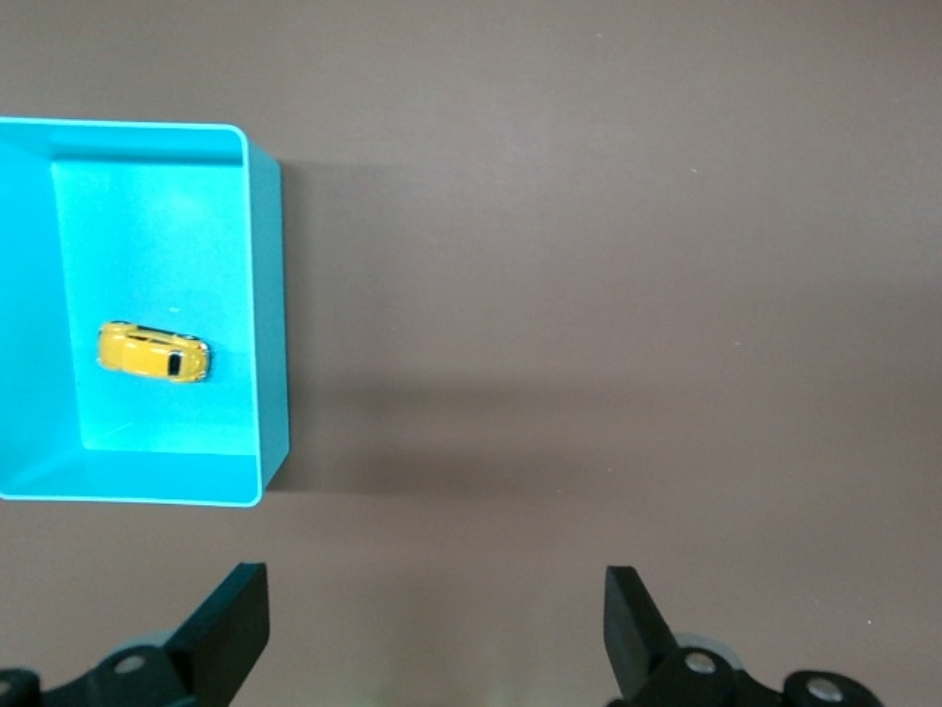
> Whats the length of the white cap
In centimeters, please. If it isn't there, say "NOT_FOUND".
NOT_FOUND
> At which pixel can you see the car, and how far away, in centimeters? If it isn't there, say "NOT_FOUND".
[152, 355], 54.8 cm
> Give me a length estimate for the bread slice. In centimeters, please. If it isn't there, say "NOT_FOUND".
NOT_FOUND
